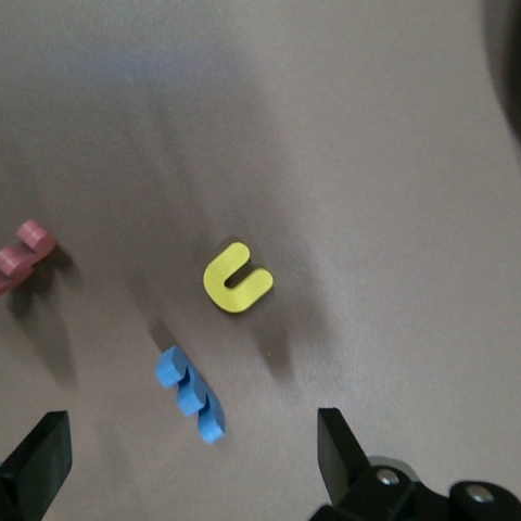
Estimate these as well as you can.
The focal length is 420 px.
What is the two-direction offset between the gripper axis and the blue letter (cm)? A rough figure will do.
0 cm to the left / 1 cm up

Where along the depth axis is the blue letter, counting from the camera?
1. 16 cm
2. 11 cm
1

